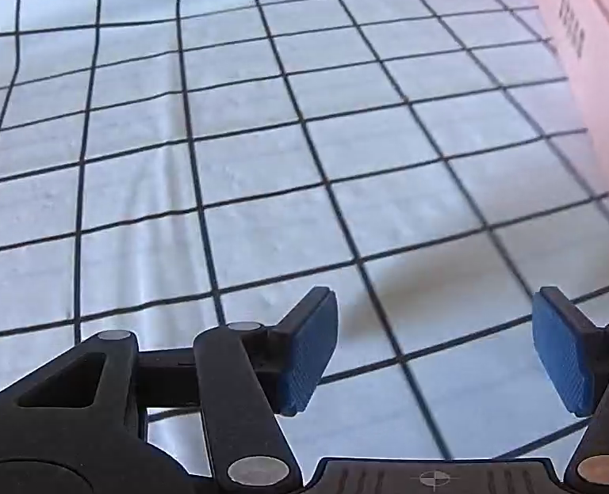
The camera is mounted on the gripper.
1. Need to know the nearer one: the spot at pixel (192, 30) or the spot at pixel (252, 229). Tell me briefly.
Should be the spot at pixel (252, 229).
2. Compute the depth of the spot at pixel (284, 352) in camera coordinates. Tell me briefly.
About 4.3 inches.
3. Which is farther away in this picture, the spot at pixel (587, 48) or the spot at pixel (411, 283)? Answer in a sentence.
The spot at pixel (587, 48) lies farther out.
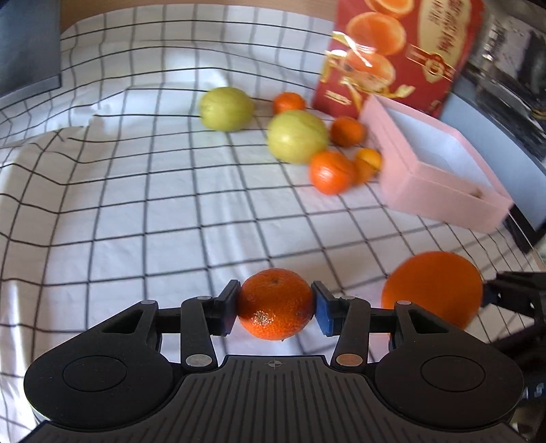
4. Need to know the nearer one: the spot at pixel (176, 336) or the spot at pixel (218, 240). Tell me briefly.
Should be the spot at pixel (176, 336).
5. Compute the depth of the spot at pixel (261, 58) in camera coordinates. Tell me briefly.
About 14.0 inches.
6. Which is farther away in this picture, the spot at pixel (472, 251) or the spot at pixel (329, 96)? Answer in a sentence.
The spot at pixel (329, 96) lies farther out.
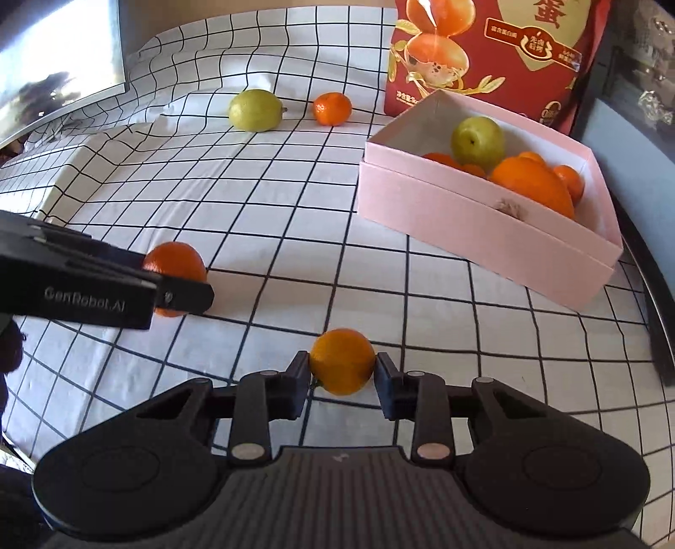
7. Need to know the nearer one: the spot at pixel (246, 28) or the spot at pixel (568, 254). Tell me briefly.
Should be the spot at pixel (568, 254).
8. Compute the depth of the spot at pixel (446, 83) in camera coordinates. Tell me briefly.
About 11.7 inches.
9. Which is farther away in this picture, the spot at pixel (493, 239) or the spot at pixel (398, 132)? Answer in a sentence.
The spot at pixel (398, 132) lies farther out.
